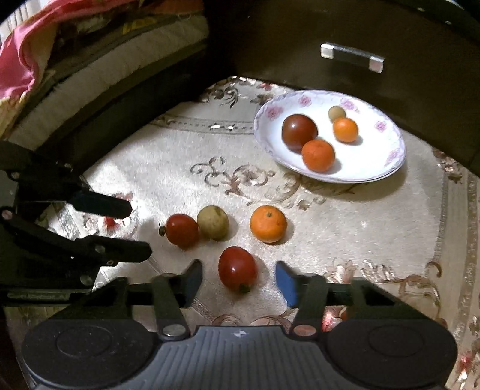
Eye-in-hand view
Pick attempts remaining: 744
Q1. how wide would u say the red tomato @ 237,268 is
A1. 2.5 cm, roughly.

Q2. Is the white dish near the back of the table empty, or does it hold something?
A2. It holds a few small round items.

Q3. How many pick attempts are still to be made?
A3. 744 pick attempts

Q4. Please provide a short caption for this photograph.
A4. Robotic gripper above small produce on a patterned tablecloth

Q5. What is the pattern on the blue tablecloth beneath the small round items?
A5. The cloth is pale beige, with a scrolling floral pattern.

